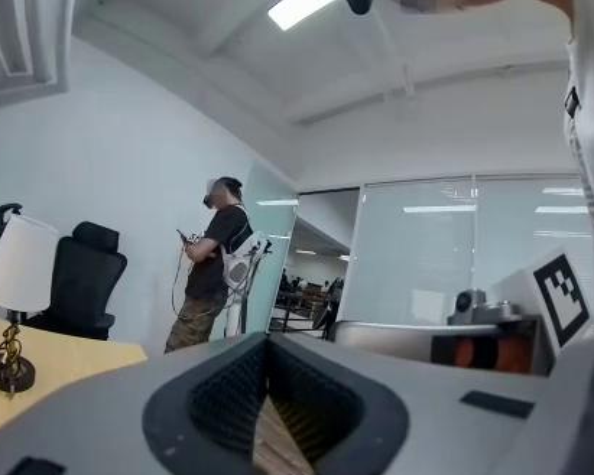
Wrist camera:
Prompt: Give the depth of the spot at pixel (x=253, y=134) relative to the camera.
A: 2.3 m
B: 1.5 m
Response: A

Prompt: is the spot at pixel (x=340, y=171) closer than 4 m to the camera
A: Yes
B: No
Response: A

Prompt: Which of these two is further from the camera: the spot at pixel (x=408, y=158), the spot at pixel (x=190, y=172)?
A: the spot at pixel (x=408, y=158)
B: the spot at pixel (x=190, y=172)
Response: A

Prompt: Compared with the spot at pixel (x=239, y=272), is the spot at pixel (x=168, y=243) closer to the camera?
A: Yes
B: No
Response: B

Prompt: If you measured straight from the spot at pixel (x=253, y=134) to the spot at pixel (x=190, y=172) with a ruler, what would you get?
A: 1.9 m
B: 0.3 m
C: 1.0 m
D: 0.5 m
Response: C

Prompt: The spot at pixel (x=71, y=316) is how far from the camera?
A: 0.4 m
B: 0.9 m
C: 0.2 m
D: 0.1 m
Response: B

